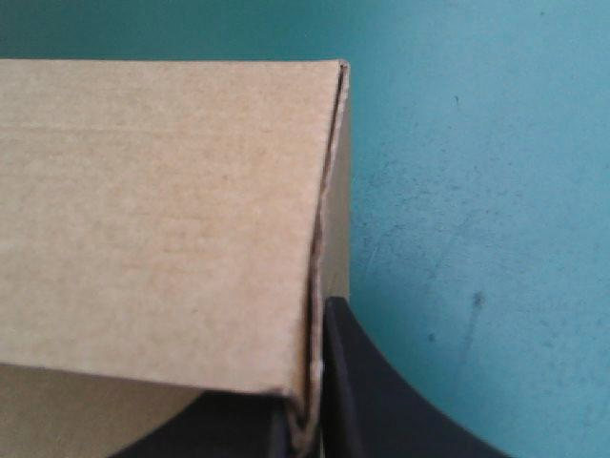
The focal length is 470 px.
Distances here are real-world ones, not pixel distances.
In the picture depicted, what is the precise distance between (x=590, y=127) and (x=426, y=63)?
4.74 inches

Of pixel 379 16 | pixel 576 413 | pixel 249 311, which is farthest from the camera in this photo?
pixel 379 16

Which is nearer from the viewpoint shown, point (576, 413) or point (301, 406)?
point (301, 406)

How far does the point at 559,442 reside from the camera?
271 mm

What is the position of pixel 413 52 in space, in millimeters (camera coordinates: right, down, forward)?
(84, -119, 365)

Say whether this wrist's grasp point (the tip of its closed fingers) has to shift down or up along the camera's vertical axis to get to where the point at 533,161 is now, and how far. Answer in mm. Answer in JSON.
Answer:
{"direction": "up", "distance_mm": 62}

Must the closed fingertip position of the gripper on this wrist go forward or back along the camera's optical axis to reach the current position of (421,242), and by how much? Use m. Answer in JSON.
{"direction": "forward", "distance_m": 0.200}

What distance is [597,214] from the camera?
299 mm

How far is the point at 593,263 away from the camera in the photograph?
0.957 ft

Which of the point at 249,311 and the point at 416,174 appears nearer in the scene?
the point at 249,311

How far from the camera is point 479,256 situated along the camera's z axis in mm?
310

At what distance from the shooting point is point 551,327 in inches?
11.35

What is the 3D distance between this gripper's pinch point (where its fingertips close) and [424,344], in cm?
20.5

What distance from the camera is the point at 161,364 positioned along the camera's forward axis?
7.5 cm

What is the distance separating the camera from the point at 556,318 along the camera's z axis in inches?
11.37

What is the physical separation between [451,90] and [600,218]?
0.430 ft

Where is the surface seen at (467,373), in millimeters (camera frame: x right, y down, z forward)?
(101, 103, 293)

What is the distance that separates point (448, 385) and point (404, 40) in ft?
0.83

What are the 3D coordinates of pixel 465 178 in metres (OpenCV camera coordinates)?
(0.112, -0.019, 0.326)

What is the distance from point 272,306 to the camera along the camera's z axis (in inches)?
3.15

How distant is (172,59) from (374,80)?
0.19m

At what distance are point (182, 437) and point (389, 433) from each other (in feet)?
0.09

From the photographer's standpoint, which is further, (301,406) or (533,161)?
(533,161)

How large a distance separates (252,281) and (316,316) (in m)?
0.02

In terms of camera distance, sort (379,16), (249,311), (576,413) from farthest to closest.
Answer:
(379,16) > (576,413) > (249,311)

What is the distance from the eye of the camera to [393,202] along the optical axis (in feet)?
1.10

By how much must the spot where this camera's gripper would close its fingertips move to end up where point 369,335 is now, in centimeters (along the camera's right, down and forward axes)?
(4.2, 5.4, 19.3)
